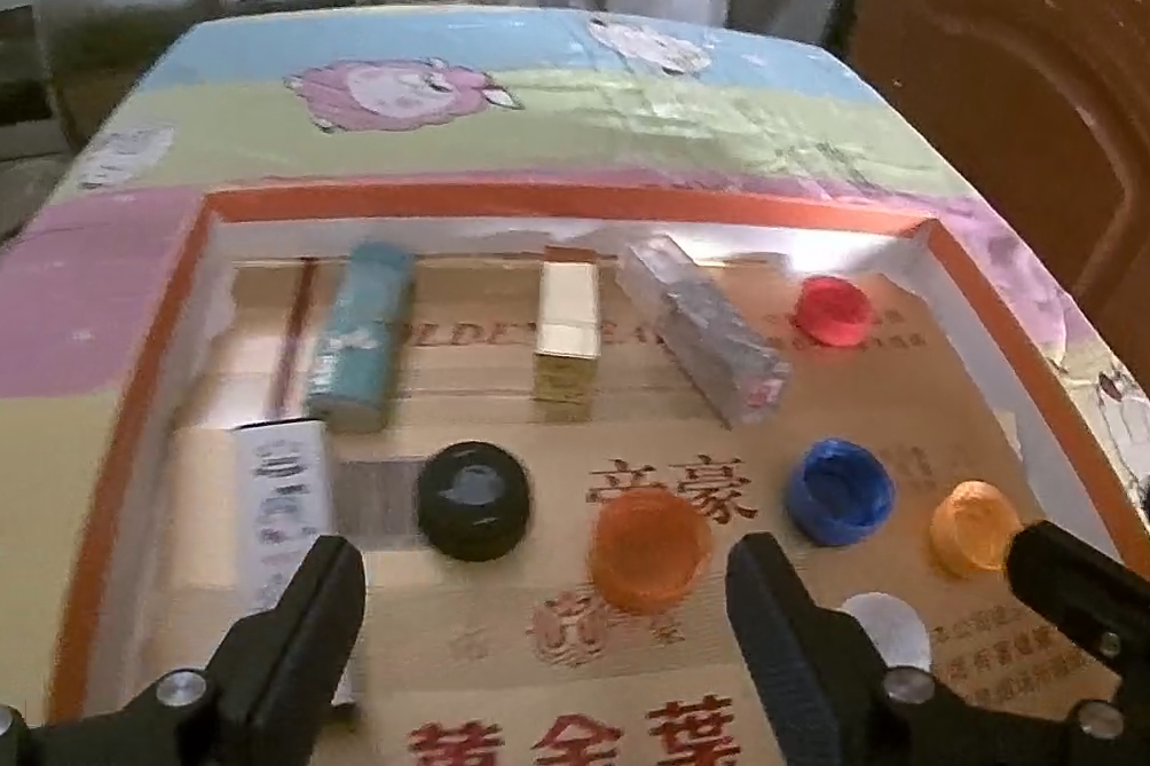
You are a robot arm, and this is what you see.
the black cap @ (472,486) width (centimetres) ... 2.8
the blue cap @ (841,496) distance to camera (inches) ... 7.5
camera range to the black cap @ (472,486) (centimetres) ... 17.2
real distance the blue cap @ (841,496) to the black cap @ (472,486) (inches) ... 4.2
